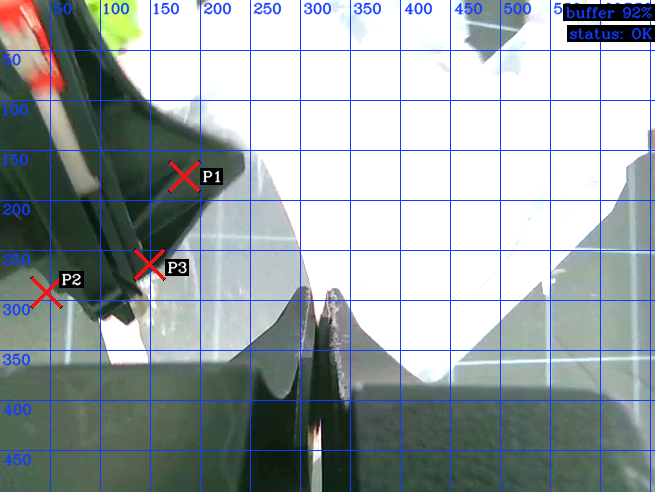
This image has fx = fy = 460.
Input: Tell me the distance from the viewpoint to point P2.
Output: 0.342 m
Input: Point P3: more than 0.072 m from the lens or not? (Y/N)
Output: Y
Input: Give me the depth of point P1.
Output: 0.177 m
